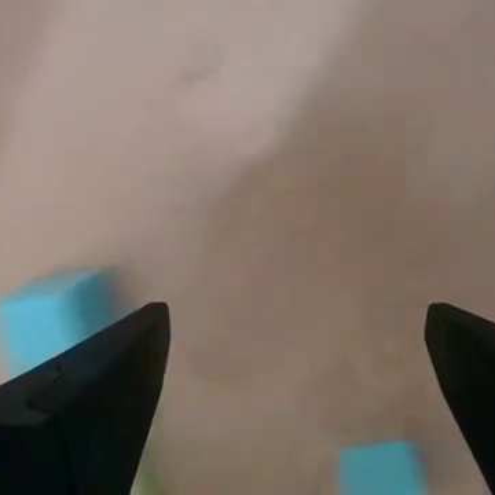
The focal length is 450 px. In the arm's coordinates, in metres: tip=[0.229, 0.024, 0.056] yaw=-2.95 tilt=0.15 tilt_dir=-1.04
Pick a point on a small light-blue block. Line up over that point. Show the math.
Small light-blue block: pixel (52, 316)
Spot straight below the gripper: (290, 265)
Offset right in the picture ≈ -0.084 m
Offset up in the picture ≈ -0.013 m
Picture right, in the arm's axes = (cos(yaw), sin(yaw)) = (cos(-2.95), sin(-2.95)) = (-0.982, -0.190)
Picture up, in the arm's axes = (-sin(yaw), cos(yaw)) = (0.190, -0.982)
Move = offset right * picture right + offset up * picture up = -0.084 * (-0.982, -0.190) + (-0.013) * (0.190, -0.982) = (0.080, 0.029) m
Target = tip + move = (0.229, 0.024) + (0.080, 0.029) = (0.309, 0.053) m
Distance to move = sqrt(0.080^2 + 0.029^2) = 0.085 m
Lined up to begin with (within 0.02 m)? 0.085 >= 0.02, so no
